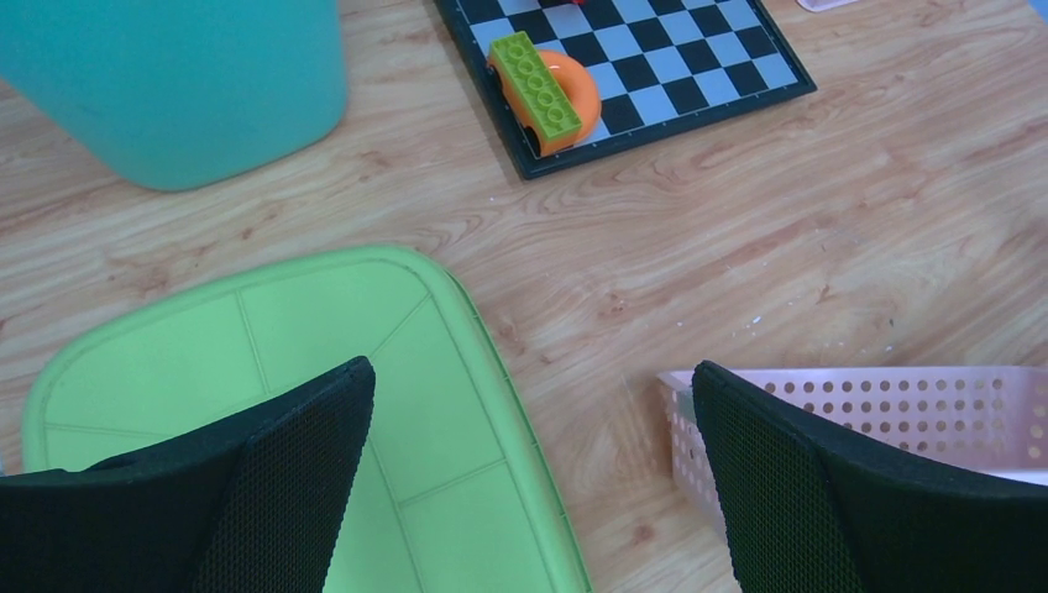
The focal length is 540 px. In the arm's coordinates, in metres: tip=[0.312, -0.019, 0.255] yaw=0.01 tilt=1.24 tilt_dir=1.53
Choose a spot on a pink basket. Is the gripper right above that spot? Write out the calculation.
Pink basket: pixel (962, 414)
Where the gripper would land: (489, 437)
Gap right in the image ≈ 0.331 m
Gap up in the image ≈ 0.028 m
Image right, in the arm's axes = (cos(yaw), sin(yaw)) = (cos(0.01), sin(0.01)) = (1.000, 0.010)
Image up, in the arm's axes = (-sin(yaw), cos(yaw)) = (-0.010, 1.000)
Move = gap right × image right + gap up × image up = 0.331 × (1.000, 0.010) + 0.028 × (-0.010, 1.000) = (0.331, 0.031) m
Target = tip + move = (0.312, -0.019) + (0.331, 0.031) = (0.643, 0.012) m
Distance to move = √(0.331² + 0.031²) = 0.332 m
Lined up (within 0.02 m)? 0.332 ≥ 0.02, so no
